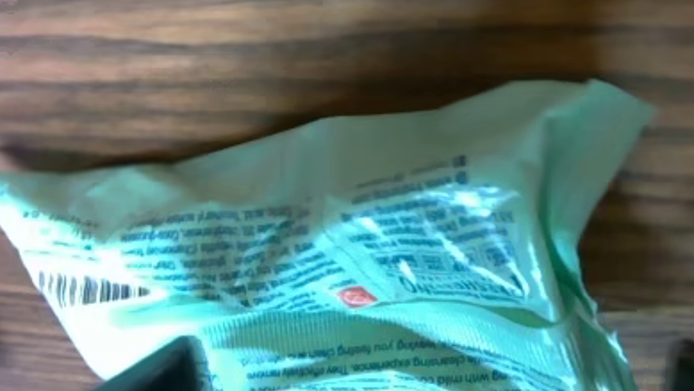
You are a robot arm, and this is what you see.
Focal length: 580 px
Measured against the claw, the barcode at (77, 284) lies left.
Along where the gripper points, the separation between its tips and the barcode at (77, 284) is 0.9 in.
